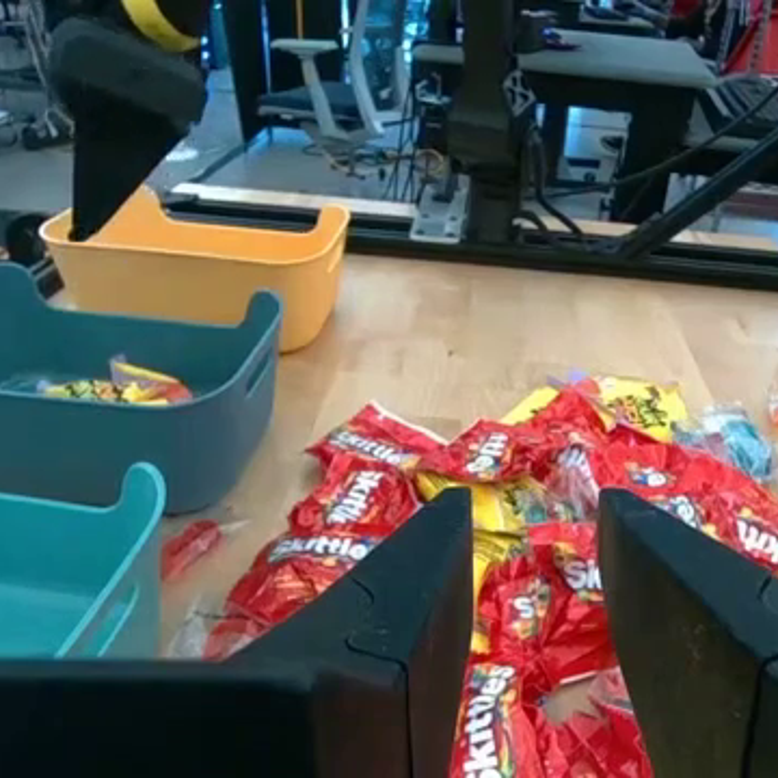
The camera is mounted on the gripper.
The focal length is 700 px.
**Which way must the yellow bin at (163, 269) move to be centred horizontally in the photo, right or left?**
Right.

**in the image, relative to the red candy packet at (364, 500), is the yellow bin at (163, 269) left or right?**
Left.

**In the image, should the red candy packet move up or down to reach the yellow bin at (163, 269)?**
Up.

